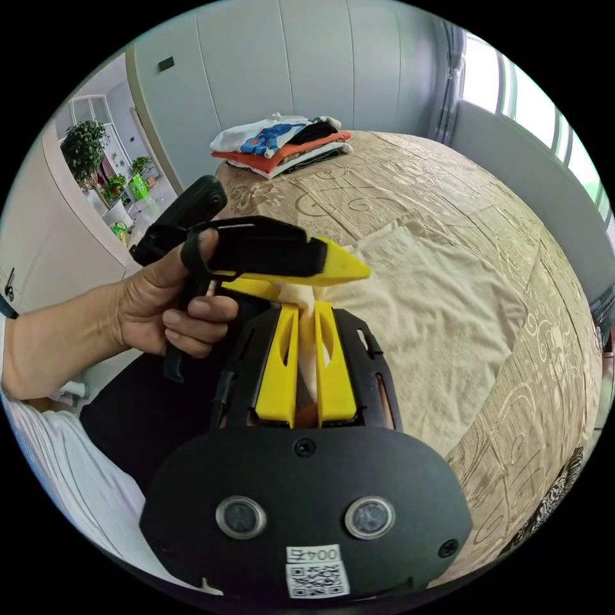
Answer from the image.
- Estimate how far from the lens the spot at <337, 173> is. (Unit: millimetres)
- 472 mm
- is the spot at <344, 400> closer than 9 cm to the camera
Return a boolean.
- true
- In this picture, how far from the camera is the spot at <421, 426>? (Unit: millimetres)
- 176 mm
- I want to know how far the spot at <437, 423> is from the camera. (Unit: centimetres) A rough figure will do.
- 17 cm
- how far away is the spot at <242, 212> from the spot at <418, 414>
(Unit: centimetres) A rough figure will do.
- 57 cm
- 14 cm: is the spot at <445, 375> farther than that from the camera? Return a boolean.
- true
